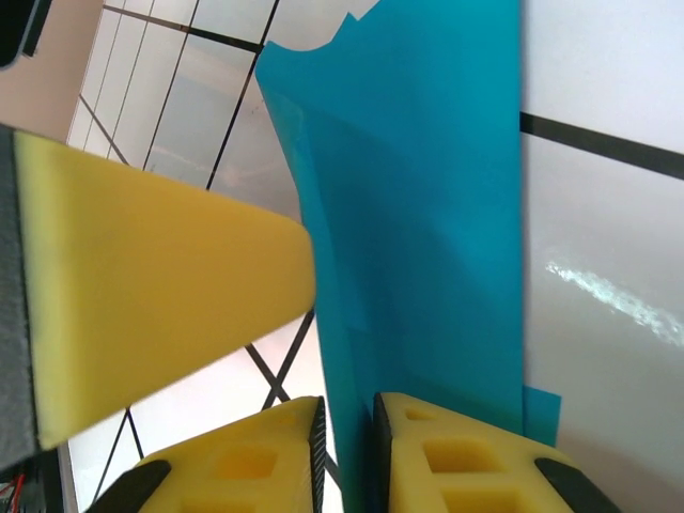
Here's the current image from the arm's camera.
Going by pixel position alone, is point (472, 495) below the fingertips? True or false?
True.

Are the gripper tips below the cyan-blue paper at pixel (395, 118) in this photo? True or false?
True.

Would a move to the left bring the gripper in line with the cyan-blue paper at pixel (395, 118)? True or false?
False

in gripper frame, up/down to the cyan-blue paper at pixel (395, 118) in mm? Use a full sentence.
According to the wrist camera, the cyan-blue paper at pixel (395, 118) sits relative to the claw's center line at 56 millimetres up.

